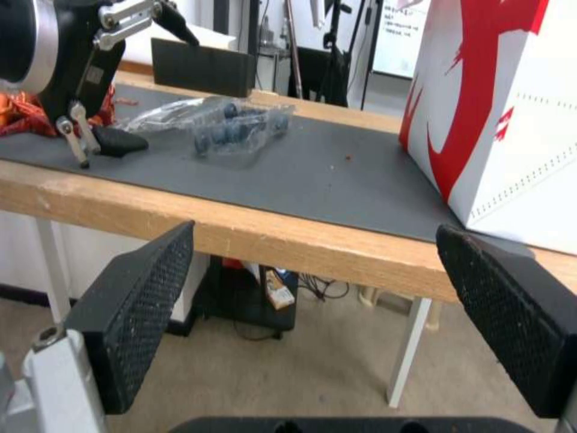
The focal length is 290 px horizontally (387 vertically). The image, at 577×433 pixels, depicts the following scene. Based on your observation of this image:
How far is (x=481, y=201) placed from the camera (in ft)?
0.86

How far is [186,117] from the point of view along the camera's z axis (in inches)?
14.06

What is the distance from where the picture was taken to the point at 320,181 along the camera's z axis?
0.33 m

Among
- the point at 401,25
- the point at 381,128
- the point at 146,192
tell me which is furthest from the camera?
the point at 401,25

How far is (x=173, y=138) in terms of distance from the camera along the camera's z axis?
37.5 cm

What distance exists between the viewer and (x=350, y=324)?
135.0cm

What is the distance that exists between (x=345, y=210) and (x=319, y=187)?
48 mm

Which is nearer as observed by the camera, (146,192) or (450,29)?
(146,192)

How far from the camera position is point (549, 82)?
0.23 m

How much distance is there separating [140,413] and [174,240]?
1.04 meters

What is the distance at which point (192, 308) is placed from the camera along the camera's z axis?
3.961 feet

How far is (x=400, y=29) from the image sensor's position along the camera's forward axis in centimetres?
235.7

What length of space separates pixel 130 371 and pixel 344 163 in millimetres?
350

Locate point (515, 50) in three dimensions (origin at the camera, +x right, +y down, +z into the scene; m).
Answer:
(0.181, -0.101, 0.230)

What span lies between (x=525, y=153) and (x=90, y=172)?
1.259 feet

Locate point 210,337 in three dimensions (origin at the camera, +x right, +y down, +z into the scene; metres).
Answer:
(-0.321, 0.363, 1.185)

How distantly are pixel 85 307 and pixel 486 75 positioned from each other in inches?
12.54

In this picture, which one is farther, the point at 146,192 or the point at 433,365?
the point at 433,365

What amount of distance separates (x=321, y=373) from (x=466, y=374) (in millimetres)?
628

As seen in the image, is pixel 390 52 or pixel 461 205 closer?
pixel 461 205

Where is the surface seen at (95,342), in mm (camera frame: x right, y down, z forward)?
(-44, 21, 66)

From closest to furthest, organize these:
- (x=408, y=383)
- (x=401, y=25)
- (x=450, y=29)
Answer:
1. (x=450, y=29)
2. (x=408, y=383)
3. (x=401, y=25)

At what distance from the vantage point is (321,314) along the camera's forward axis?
1371 millimetres
